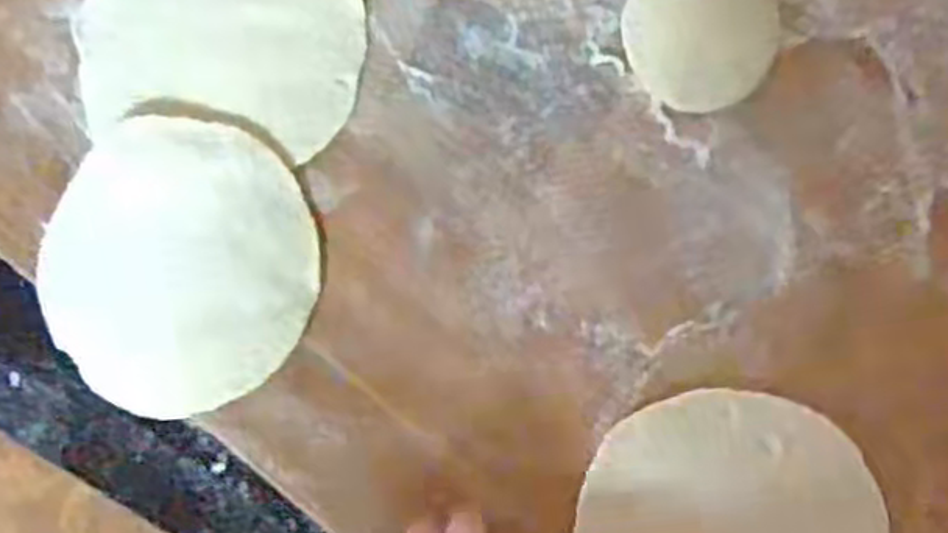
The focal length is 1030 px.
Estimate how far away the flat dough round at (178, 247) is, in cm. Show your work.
Edge pixels: (178, 116), (178, 420)
Real span ≈ 13.9 cm
Apparent span = 420 - 116 = 304 px
Depth = focal length × real span / apparent span = 1030 × 13.9 / 304 = 47.1 cm
